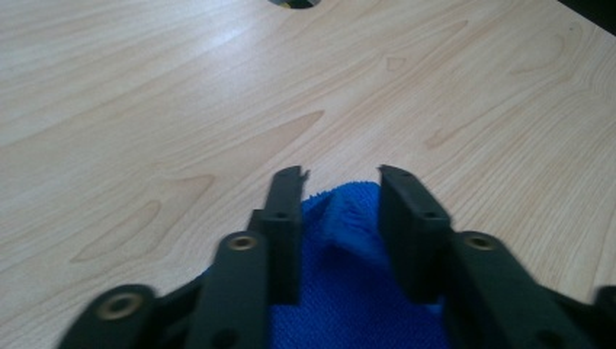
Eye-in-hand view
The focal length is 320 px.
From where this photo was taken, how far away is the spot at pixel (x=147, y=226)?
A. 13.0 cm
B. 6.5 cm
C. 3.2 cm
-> A
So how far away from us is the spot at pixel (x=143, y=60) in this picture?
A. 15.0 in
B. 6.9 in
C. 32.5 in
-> B
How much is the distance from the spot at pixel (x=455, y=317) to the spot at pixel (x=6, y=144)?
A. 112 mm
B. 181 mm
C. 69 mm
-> B
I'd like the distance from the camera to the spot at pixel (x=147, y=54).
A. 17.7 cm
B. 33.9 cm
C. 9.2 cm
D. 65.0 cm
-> A
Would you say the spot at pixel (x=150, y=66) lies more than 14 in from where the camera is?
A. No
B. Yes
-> A
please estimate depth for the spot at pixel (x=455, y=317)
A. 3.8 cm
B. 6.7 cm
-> B
